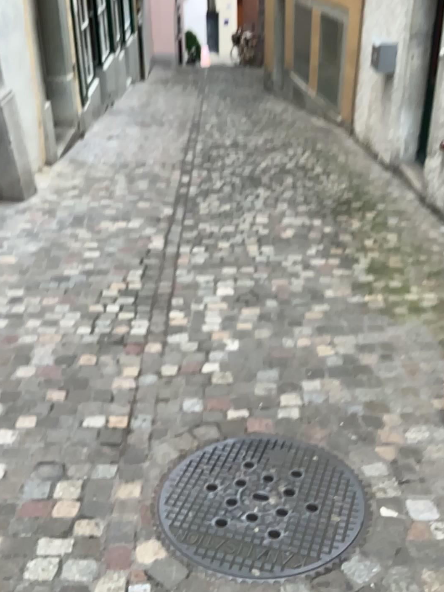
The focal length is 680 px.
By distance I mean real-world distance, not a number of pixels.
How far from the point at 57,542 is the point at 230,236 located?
117 inches

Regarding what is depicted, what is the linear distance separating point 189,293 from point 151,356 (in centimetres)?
77

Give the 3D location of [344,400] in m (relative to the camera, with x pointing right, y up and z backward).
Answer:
(0.51, -0.43, -2.84)

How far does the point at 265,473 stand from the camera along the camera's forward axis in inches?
95.7

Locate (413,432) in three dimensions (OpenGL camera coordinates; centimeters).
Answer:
(73, -52, -260)

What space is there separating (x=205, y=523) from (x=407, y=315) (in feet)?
5.95

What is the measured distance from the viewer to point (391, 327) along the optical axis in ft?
11.3

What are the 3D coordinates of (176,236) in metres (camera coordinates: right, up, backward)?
(-0.32, 0.42, -4.77)

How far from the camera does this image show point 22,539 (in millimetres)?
2137

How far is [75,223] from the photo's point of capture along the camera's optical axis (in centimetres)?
499

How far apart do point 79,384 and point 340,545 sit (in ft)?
4.47

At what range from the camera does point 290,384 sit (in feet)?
9.75

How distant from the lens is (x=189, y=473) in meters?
2.44

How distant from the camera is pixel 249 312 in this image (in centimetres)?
365

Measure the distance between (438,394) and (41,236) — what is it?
9.95ft

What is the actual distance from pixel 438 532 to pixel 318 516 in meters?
0.37

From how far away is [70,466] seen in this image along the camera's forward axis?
2470 millimetres

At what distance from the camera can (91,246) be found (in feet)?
15.0
